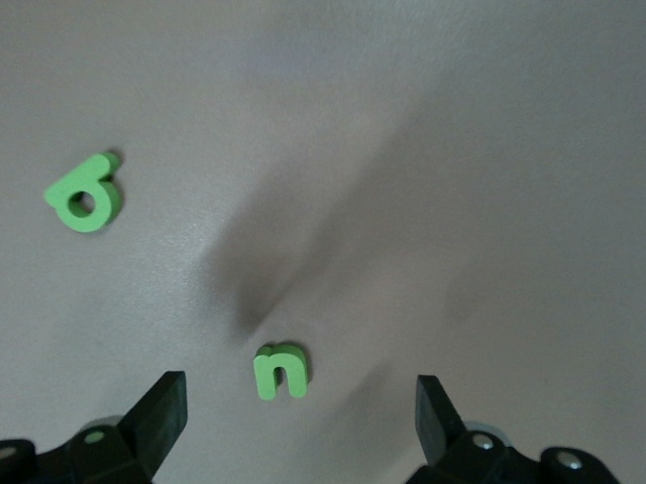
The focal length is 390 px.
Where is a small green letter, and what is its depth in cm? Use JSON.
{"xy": [88, 178], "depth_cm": 15.9}
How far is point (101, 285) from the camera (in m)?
0.178
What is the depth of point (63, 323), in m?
0.183
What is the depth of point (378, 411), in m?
0.195
